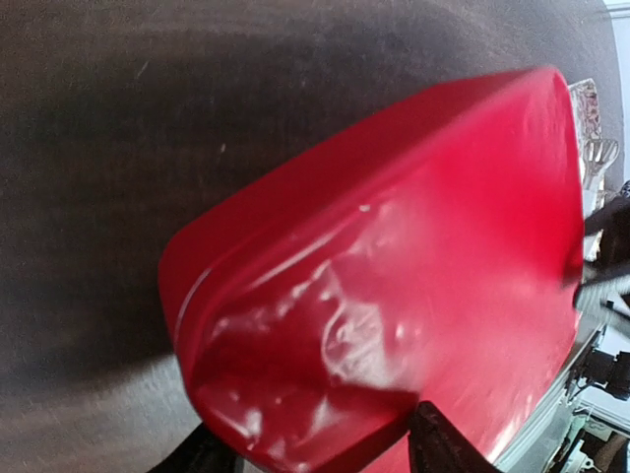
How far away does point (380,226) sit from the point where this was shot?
7.7 centimetres
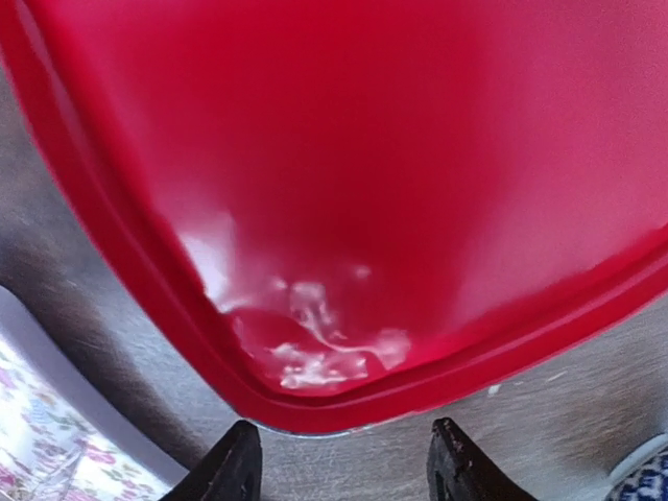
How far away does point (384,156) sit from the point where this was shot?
6.6 centimetres
